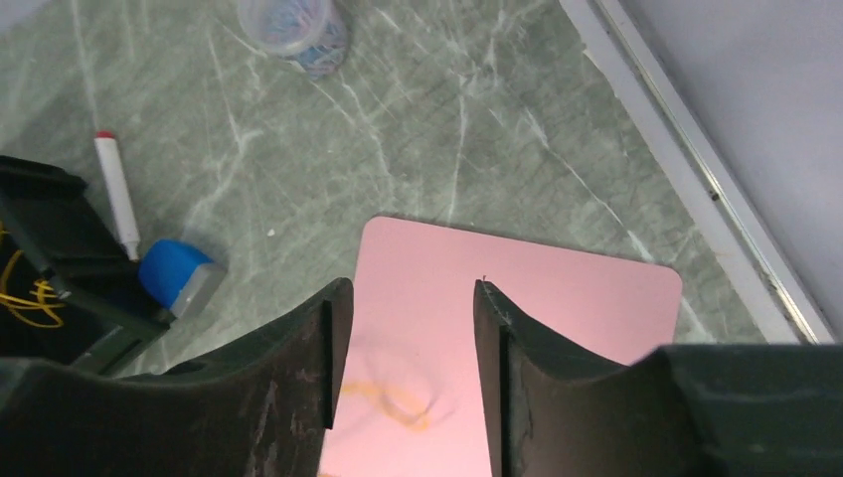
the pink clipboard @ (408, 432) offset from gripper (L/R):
Left: 9 millimetres.
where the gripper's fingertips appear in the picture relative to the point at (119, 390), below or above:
Above.
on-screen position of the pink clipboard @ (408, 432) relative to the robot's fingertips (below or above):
Below.
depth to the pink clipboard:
301 millimetres.
